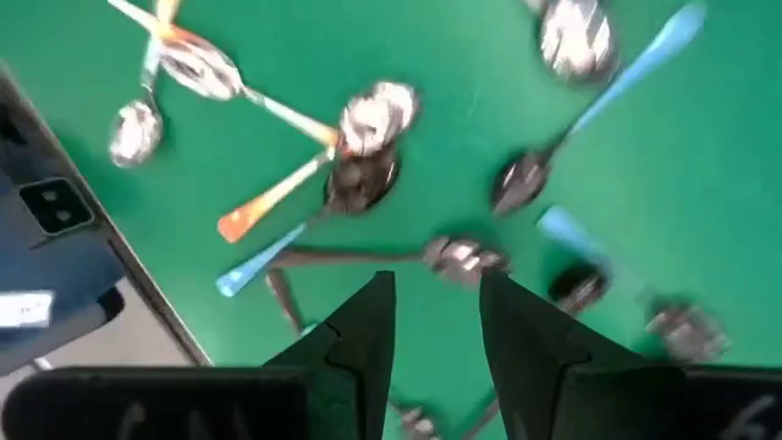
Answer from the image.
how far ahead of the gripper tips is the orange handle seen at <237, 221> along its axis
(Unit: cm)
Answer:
20.8 cm.
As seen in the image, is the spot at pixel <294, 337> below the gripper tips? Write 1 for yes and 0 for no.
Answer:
1.
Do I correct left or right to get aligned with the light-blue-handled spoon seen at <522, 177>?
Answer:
Right.
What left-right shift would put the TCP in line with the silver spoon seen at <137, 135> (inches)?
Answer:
Left: 8.0 in.
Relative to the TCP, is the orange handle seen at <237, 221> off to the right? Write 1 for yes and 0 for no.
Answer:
0
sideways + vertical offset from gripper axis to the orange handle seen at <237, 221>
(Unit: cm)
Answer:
Left: 13.9 cm, down: 5.9 cm.
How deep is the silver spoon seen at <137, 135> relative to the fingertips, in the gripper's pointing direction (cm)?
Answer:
20.2 cm.
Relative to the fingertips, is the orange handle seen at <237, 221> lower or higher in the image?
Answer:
Higher.
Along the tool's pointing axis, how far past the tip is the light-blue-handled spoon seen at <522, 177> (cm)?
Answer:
18.7 cm.
